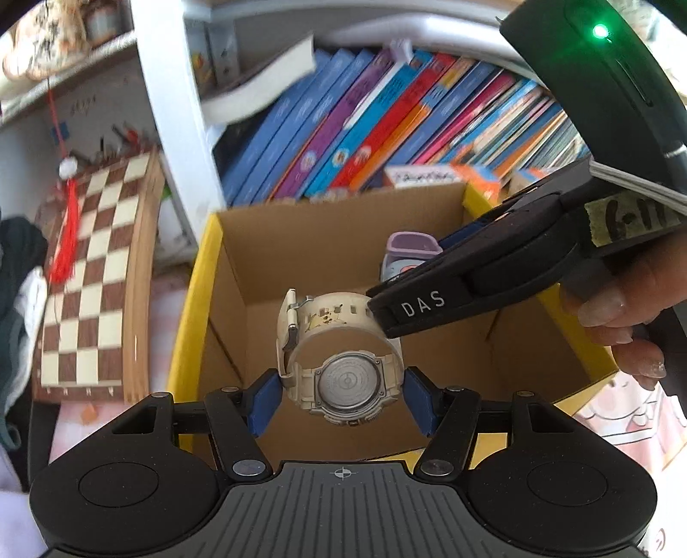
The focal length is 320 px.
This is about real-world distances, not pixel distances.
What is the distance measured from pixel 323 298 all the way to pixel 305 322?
14mm

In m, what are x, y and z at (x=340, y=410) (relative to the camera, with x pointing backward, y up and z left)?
(-0.131, -0.049, 0.002)

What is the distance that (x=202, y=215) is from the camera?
297 mm

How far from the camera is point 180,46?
7.03 inches

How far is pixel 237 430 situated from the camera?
7.4 centimetres

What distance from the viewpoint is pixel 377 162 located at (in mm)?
376

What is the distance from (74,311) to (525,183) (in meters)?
0.556

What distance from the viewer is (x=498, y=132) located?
0.362m

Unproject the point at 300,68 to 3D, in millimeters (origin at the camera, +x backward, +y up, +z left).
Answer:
(-251, 220, 42)

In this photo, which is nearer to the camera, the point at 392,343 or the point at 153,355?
the point at 392,343

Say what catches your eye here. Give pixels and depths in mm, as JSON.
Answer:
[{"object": "folded chessboard", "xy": [99, 275], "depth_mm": 241}, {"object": "open cardboard box", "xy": [326, 241], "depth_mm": 287}, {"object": "cream wristwatch", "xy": [344, 369], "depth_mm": 129}, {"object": "toy", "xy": [408, 253], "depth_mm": 196}]

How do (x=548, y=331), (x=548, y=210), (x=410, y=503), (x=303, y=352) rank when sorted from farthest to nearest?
(x=548, y=331) > (x=303, y=352) > (x=548, y=210) > (x=410, y=503)

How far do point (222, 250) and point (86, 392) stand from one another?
18.3cm

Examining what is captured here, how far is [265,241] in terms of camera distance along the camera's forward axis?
0.277 meters

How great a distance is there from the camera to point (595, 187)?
65 mm

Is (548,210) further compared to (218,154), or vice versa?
(218,154)

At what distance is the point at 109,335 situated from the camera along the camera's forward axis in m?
0.223

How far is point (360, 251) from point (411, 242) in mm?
92
